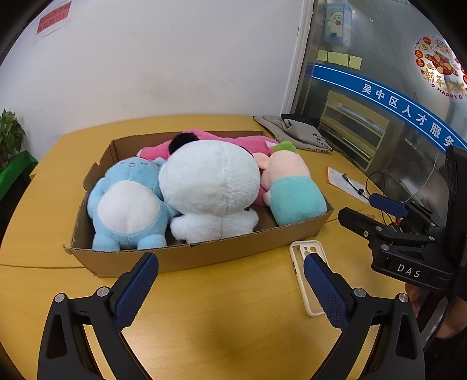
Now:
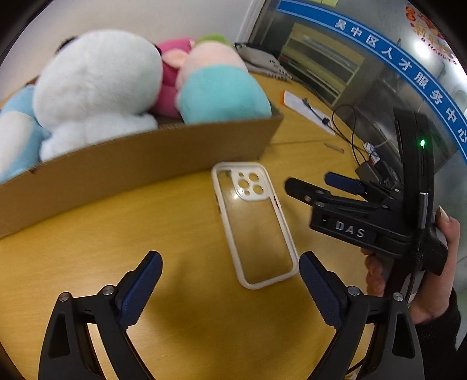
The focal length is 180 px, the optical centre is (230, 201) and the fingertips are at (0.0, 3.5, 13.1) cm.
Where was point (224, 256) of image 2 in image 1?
[298, 298]
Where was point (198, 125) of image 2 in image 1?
[290, 225]
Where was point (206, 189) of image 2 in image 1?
[286, 258]
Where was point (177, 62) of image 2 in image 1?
[262, 164]
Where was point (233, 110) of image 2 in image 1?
[307, 214]
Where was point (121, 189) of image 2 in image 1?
[234, 258]
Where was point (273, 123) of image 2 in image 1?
[327, 216]
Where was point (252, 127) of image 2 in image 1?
[316, 221]
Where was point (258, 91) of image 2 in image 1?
[320, 196]
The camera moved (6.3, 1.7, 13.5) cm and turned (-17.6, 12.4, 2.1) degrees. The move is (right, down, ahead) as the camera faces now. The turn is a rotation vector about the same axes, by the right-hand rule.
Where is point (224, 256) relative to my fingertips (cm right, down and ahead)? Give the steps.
Same point in image 1: (298, 298)
Lens distortion: too large to triangulate
Estimated depth ~ 17.7 cm
Right of the camera ~ -0.6 cm
Down from the camera ~ 5.7 cm
Offset = (right, down, depth) - fingertips = (-0.6, 5.7, 17.7) - (0.0, 3.5, 13.1) = (-0.6, 2.2, 4.6) cm
Would closing now pinch that exact spot? no
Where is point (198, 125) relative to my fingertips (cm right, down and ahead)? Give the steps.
Same point in image 1: (290, 225)
Lens distortion: too large to triangulate
Estimated depth ~ 14.4 cm
Right of the camera ~ -2.8 cm
Down from the camera ~ -6.6 cm
Offset = (right, down, depth) - fingertips = (-2.8, -6.6, 14.4) - (0.0, 3.5, 13.1) = (-2.8, -10.1, 1.3) cm
Would closing now pinch that exact spot? no
